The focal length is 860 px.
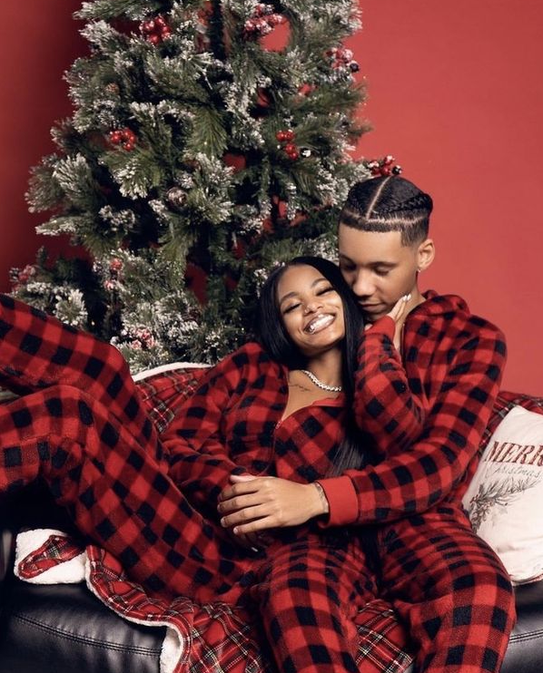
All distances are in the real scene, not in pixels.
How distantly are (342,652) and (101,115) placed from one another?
1618 millimetres

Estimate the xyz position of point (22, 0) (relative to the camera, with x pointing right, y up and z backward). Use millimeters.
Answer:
(-859, 1160, -3004)

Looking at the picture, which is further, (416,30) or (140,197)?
(416,30)

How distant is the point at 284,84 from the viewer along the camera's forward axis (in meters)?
2.37

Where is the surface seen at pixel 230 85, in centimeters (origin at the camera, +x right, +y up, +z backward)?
(-11, 67, -232)

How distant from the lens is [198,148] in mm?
2292

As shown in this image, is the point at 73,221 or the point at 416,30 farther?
the point at 416,30

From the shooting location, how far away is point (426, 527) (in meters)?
1.62

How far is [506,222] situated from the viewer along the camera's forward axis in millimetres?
3198

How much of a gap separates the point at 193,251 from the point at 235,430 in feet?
2.68

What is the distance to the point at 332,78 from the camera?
245 centimetres

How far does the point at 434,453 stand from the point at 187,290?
3.33ft

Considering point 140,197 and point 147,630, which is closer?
point 147,630

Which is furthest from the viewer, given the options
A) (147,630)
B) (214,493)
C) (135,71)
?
(135,71)

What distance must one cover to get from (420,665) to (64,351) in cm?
86

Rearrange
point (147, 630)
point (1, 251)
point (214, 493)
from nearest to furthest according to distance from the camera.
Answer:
point (147, 630) → point (214, 493) → point (1, 251)

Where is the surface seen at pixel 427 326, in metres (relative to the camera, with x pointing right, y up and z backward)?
(0.35, 0.02, -1.91)

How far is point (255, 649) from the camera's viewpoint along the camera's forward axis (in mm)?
1444

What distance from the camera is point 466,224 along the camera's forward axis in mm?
3203

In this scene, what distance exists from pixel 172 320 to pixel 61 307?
12.7 inches

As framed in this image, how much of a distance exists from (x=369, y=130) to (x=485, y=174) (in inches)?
31.5

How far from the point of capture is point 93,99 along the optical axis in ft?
7.81

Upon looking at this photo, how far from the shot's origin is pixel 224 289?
246 cm
